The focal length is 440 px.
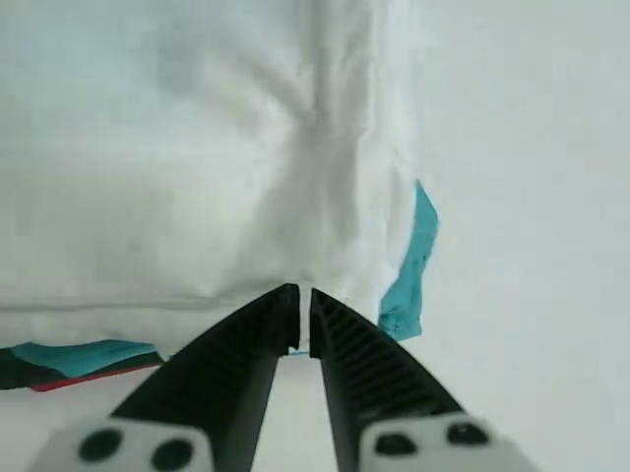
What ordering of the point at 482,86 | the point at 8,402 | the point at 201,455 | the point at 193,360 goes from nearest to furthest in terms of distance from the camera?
the point at 201,455 < the point at 193,360 < the point at 8,402 < the point at 482,86

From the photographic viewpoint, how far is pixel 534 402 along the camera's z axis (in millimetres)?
259

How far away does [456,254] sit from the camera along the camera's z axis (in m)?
0.248

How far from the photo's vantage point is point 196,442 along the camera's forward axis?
68 mm

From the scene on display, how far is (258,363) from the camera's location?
3.68 inches

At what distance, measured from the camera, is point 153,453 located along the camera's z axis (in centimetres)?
6.5

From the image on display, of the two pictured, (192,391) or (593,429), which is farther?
(593,429)

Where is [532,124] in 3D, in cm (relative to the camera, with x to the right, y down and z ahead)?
(12.1, -6.5, 26.0)

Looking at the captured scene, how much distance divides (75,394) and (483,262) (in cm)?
21.7

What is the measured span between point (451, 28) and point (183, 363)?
23.4 centimetres

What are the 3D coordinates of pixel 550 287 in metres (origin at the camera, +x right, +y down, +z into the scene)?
(0.133, 0.030, 0.262)

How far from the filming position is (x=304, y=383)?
226 millimetres

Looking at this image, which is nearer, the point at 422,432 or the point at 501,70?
the point at 422,432

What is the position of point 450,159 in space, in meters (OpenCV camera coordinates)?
(0.070, -0.043, 0.247)

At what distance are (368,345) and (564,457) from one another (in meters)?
0.237

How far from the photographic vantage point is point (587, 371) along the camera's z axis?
0.879 ft

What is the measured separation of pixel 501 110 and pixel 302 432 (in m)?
0.207

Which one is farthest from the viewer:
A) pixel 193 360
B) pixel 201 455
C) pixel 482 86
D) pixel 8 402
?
pixel 482 86

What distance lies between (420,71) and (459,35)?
3.2 cm

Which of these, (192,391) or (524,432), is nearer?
(192,391)

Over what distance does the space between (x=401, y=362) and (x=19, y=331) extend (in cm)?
13.8

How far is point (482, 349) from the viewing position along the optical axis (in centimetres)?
25.2

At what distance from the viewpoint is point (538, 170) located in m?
0.261
